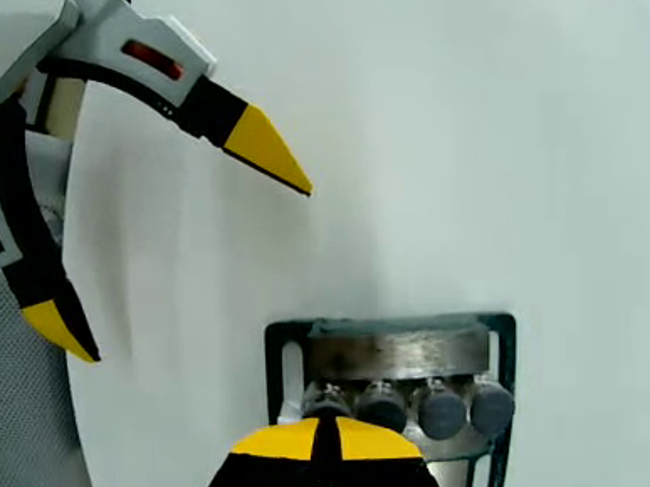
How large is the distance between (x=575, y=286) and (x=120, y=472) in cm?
34.0

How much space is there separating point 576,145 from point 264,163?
205 mm

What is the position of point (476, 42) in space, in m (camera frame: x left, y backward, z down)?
(-0.107, -0.207, -0.142)

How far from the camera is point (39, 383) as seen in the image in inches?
8.19

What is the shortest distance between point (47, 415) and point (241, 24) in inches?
13.89

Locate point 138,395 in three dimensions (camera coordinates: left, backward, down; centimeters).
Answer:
(12.3, -19.8, 10.1)

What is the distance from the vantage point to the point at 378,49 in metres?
0.212

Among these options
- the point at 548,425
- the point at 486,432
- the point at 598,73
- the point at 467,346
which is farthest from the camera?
the point at 598,73

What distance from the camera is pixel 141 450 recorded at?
0.193 m

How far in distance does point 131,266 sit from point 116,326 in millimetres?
43

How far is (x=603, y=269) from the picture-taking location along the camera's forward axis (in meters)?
0.180

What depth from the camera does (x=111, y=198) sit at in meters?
0.217

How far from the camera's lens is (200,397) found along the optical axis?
194mm

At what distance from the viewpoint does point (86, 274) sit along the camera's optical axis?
0.213 m

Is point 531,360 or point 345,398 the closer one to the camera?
point 345,398

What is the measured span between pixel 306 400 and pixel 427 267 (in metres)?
0.100

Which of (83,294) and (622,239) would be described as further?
(83,294)

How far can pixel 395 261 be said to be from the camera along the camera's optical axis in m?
0.194

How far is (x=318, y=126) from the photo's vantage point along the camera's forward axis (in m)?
0.209

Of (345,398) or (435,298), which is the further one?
(435,298)

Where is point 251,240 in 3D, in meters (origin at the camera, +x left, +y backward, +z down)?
(0.043, -0.203, -0.001)

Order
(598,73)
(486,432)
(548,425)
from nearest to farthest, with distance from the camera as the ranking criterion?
(486,432) < (548,425) < (598,73)

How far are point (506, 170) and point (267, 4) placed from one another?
210mm
